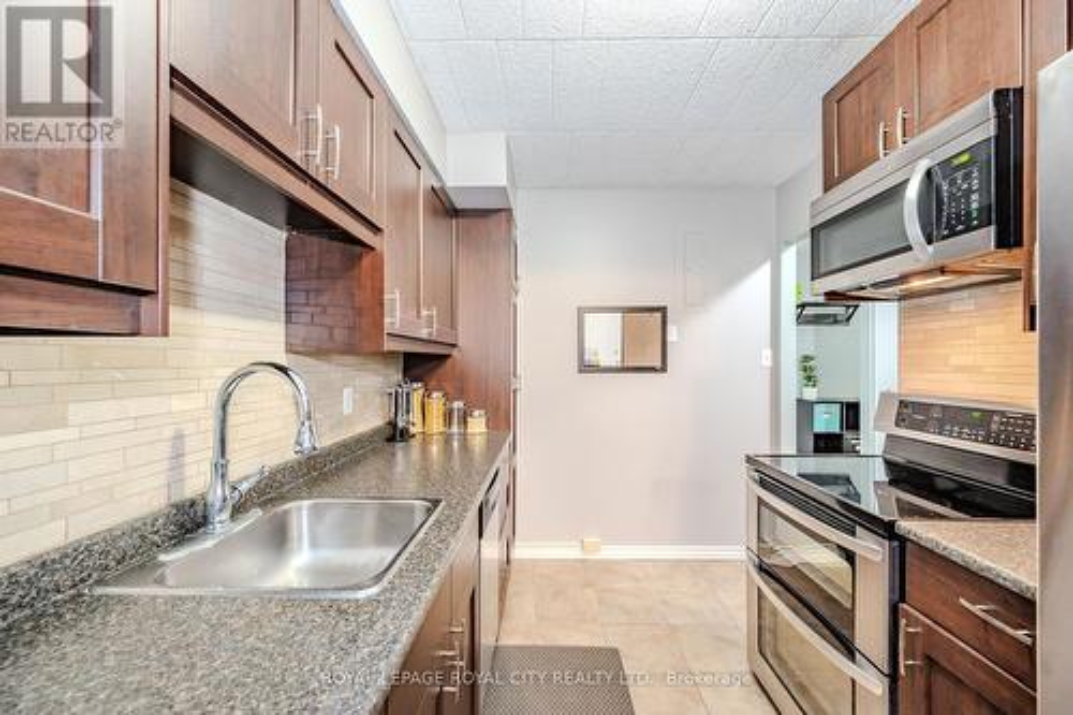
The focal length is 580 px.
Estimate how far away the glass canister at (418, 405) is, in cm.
304.3
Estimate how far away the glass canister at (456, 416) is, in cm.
310.5
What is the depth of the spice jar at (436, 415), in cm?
304.5
